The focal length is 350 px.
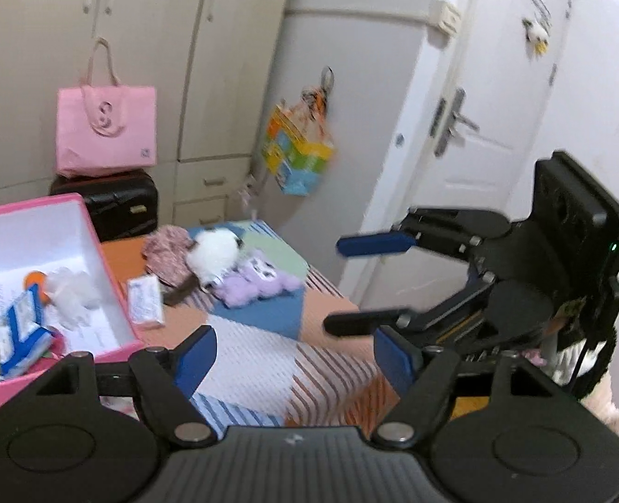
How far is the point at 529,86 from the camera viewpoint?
1067 mm

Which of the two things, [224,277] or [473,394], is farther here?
[224,277]

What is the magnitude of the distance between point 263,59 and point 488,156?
0.927 meters

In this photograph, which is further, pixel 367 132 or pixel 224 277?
pixel 367 132

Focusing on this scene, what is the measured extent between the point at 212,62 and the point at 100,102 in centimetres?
42.8

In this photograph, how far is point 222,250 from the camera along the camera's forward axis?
1.516 ft

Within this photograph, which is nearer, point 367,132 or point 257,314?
point 257,314

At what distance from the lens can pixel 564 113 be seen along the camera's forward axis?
118.4cm

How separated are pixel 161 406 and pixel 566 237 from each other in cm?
22.3

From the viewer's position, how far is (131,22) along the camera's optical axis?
30.50 inches

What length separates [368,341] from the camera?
481 millimetres

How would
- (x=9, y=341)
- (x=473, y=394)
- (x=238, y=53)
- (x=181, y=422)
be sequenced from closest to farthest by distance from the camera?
(x=181, y=422)
(x=473, y=394)
(x=9, y=341)
(x=238, y=53)

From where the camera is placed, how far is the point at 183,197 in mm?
1298

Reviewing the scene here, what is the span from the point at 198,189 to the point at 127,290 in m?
0.975

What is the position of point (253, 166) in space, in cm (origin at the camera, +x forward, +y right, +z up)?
(143.5, -23.6, 36.4)

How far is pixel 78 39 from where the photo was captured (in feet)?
2.279

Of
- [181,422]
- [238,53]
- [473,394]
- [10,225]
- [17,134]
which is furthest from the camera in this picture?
[238,53]

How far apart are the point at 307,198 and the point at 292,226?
6.05 inches

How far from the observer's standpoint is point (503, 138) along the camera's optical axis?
3.783 feet

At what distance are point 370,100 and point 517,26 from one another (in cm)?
65.5

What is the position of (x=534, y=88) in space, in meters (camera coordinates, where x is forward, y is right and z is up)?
(1.100, 0.952, 0.674)

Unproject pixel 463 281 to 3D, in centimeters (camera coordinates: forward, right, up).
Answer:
(172.9, 82.7, -15.9)

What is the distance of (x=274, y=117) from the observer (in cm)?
112.5
